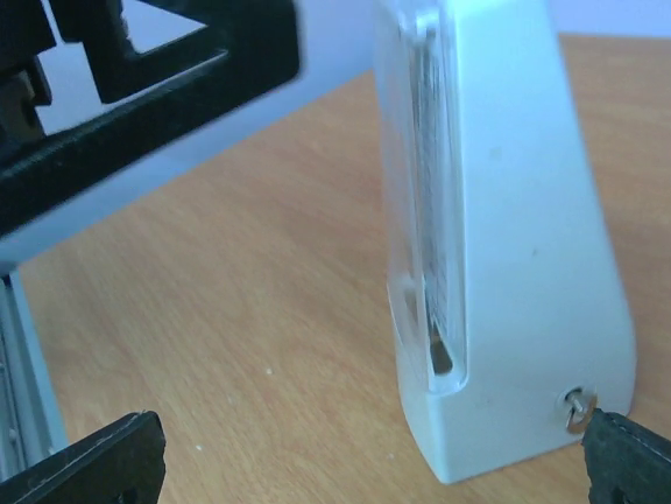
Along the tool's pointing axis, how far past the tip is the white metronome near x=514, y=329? 7.6 cm
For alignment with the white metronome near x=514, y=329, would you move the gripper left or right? right
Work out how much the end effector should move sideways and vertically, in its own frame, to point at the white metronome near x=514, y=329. right: 5.3 cm / down: 2.1 cm
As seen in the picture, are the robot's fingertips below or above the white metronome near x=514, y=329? below
